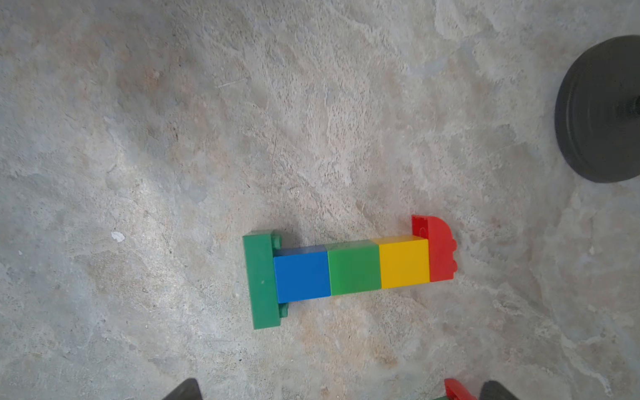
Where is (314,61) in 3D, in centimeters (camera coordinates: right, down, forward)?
(-0.3, -9.9, 23.0)

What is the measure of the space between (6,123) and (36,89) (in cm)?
3.0

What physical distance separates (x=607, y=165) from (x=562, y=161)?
0.114ft

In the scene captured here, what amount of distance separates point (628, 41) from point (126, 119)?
0.406 m

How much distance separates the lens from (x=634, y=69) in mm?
229

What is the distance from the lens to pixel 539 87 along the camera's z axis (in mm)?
241

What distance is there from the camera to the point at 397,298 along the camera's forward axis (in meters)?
0.237

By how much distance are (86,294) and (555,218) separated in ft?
1.312

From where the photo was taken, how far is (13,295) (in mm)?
219

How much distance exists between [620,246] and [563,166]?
0.100 meters

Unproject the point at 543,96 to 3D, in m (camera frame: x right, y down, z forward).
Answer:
(0.197, -0.084, 0.241)

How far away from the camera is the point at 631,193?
249 mm

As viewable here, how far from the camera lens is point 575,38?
0.790 ft

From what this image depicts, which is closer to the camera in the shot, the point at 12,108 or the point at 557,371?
the point at 12,108

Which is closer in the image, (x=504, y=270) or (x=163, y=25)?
(x=163, y=25)

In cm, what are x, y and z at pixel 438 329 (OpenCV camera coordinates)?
(10.9, 11.0, 24.0)

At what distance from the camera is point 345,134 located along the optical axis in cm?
23.3

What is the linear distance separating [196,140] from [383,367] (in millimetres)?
235

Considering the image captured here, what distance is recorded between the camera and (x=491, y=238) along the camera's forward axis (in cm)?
24.2

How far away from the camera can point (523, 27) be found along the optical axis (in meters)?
0.238

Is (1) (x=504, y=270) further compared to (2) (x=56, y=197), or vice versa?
(1) (x=504, y=270)
